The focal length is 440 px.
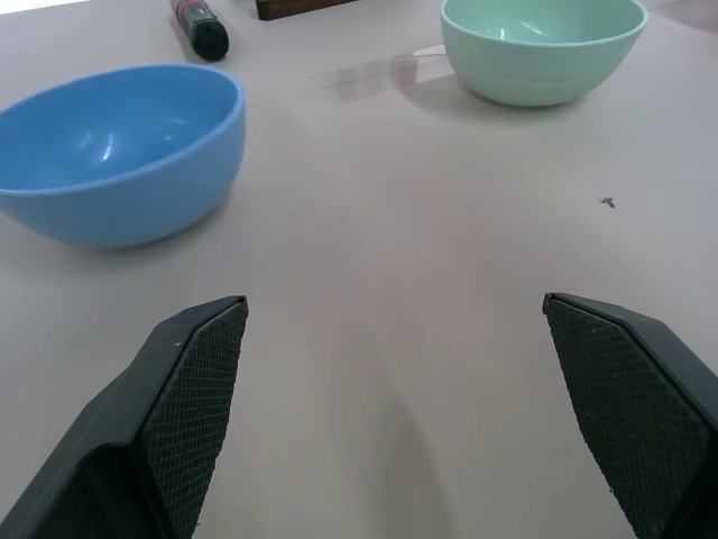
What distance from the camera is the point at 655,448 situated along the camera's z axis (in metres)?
0.065

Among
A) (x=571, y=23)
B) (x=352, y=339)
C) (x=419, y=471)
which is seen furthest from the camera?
(x=571, y=23)

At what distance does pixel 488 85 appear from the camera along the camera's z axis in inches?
11.77

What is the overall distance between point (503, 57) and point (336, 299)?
19.2 centimetres

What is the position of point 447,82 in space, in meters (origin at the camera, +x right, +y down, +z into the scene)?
(0.072, -0.155, 0.359)

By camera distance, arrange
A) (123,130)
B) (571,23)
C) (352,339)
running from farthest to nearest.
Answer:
1. (571,23)
2. (123,130)
3. (352,339)

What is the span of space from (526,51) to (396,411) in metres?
0.229

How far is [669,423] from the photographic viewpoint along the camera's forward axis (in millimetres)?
63

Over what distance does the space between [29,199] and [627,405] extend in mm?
217

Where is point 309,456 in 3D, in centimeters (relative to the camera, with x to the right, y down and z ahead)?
(-1.7, 6.2, 14.9)

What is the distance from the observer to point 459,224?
237 millimetres

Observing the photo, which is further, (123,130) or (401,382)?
(123,130)

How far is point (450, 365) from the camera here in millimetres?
173

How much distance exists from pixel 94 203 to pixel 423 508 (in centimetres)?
17.6

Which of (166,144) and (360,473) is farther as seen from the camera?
(166,144)

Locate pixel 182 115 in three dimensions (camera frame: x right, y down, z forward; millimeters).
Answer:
(-113, -101, 282)

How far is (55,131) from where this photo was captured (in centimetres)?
26.3

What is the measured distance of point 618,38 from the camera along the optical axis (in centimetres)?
25.8

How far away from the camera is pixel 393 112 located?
331 mm

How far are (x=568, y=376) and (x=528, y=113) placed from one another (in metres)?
0.268

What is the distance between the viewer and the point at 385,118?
1.066 feet
